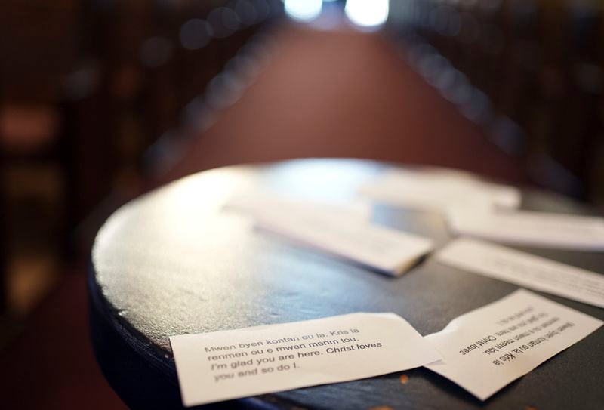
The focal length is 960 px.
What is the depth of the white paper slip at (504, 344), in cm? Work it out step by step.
Opposite edges: (425, 366), (603, 322)
True size ≈ 6.9 cm
Size in pixels = sqrt((603 - 425)^2 + (366 - 322)^2) = 183 px
Distance = focal length * true size / size in pixels = 960 * 6.9 / 183 = 36.2 cm
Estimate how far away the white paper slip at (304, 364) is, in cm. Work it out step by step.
Opposite edges: (176, 371), (419, 334)
True size ≈ 8.6 cm
Size in pixels = sqrt((419 - 176)^2 + (371 - 334)^2) = 246 px
Distance = focal length * true size / size in pixels = 960 * 8.6 / 246 = 33.6 cm
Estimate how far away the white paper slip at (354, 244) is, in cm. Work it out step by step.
Opposite edges: (256, 216), (420, 260)
True size ≈ 8.1 cm
Size in pixels = sqrt((420 - 256)^2 + (260 - 216)^2) = 170 px
Distance = focal length * true size / size in pixels = 960 * 8.1 / 170 = 45.7 cm
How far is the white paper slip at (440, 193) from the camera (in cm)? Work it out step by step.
Opposite edges: (362, 186), (521, 199)
True size ≈ 9.4 cm
Size in pixels = sqrt((521 - 362)^2 + (199 - 186)^2) = 160 px
Distance = focal length * true size / size in pixels = 960 * 9.4 / 160 = 56.4 cm
